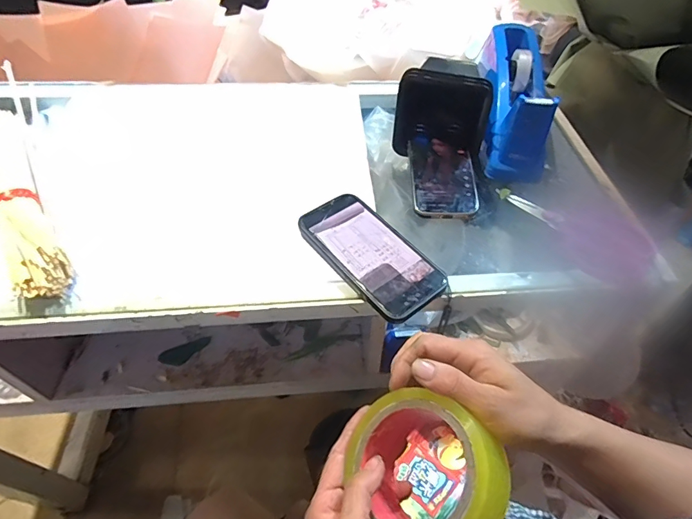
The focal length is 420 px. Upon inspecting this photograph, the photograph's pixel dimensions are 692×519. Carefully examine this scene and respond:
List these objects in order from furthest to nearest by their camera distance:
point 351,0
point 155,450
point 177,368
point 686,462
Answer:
point 155,450, point 351,0, point 177,368, point 686,462

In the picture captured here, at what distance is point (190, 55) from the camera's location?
3.027ft

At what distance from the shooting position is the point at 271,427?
42.26 inches

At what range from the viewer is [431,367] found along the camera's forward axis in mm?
285

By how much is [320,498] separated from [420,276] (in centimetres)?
20.5

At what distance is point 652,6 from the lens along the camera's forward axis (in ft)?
1.591

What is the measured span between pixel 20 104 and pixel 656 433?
1.238 m

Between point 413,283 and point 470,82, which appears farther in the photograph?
point 470,82

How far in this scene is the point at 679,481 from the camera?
287 mm

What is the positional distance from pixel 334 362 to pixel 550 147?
17.27 inches

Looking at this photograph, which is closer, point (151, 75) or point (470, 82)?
point (470, 82)

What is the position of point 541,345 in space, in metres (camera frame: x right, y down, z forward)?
(0.266, 0.116, 0.547)

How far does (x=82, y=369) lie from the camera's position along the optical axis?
1.758 feet

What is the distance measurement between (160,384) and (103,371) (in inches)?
2.85

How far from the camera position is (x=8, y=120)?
568 millimetres

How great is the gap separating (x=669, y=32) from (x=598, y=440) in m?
0.533

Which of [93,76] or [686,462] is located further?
[93,76]

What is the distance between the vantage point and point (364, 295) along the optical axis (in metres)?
0.390

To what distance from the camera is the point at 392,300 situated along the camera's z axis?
381mm

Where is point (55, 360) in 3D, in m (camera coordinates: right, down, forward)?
(-0.349, 0.122, 0.539)

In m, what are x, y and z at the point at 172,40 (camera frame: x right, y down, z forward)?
(-0.333, -0.424, 0.846)

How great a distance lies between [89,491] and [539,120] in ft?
3.790

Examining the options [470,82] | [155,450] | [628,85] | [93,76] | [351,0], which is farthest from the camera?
[155,450]
